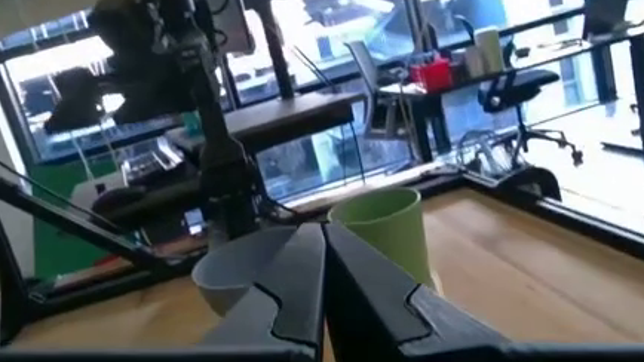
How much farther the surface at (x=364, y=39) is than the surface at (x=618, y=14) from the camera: eighty-eight centimetres.
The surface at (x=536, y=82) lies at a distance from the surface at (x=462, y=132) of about sixty-four centimetres.
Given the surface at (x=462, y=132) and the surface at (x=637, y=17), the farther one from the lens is the surface at (x=462, y=132).
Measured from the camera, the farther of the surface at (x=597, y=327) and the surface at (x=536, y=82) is the surface at (x=536, y=82).
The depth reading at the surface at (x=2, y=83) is three hundred twelve centimetres.
